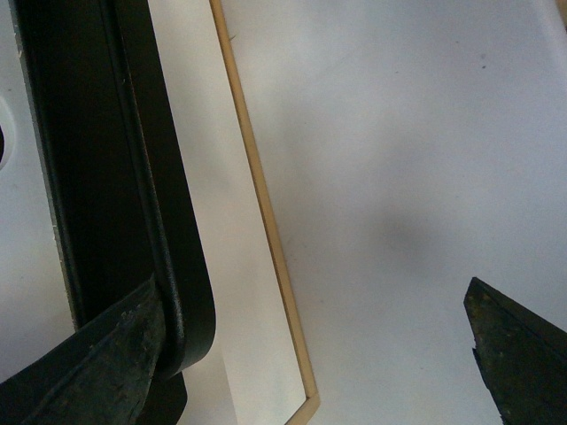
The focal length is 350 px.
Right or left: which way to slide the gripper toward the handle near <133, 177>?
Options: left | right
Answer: left
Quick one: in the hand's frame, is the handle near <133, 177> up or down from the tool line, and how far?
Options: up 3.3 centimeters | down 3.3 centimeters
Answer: up 3.3 centimeters
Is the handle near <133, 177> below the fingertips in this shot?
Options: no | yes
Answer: no
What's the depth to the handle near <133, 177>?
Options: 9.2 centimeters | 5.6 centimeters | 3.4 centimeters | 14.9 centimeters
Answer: 9.2 centimeters
